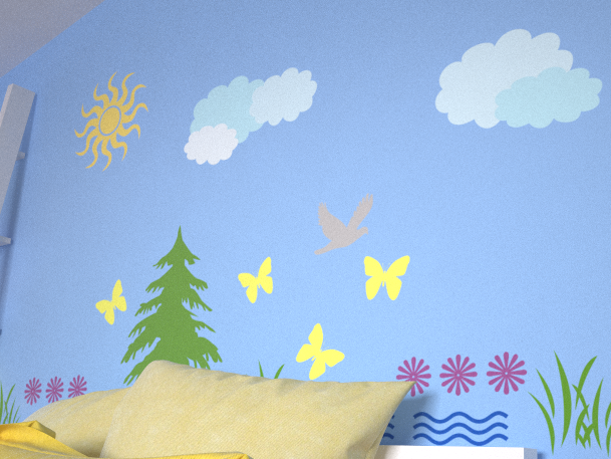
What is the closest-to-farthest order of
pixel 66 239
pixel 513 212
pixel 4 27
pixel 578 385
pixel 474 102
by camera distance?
pixel 578 385, pixel 513 212, pixel 474 102, pixel 66 239, pixel 4 27

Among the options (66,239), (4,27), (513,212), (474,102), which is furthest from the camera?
(4,27)

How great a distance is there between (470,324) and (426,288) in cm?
12

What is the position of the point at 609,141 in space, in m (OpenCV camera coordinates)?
(0.53, -0.15, 1.55)

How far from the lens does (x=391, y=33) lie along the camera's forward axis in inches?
75.6

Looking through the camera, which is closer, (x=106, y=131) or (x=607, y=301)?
(x=607, y=301)

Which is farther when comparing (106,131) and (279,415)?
(106,131)

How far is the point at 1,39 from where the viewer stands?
2758 mm

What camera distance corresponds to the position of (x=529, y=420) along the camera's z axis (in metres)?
1.51

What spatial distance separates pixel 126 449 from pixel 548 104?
985 mm

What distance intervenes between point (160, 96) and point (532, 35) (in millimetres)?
1066

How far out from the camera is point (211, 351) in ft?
6.68

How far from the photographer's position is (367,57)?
1948 millimetres

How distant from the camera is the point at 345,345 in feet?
5.90

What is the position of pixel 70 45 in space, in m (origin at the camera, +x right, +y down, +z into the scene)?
(-0.71, -0.55, 2.71)

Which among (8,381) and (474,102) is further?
(8,381)

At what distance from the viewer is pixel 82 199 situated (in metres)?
2.49

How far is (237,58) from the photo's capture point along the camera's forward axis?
222 centimetres

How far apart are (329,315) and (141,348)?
1.90ft

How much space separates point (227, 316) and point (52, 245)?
0.75 metres

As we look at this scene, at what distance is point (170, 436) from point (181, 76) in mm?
1113

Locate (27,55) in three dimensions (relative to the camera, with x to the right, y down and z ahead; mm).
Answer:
(-876, -547, 2845)

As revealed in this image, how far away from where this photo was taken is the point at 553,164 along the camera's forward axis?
1603mm
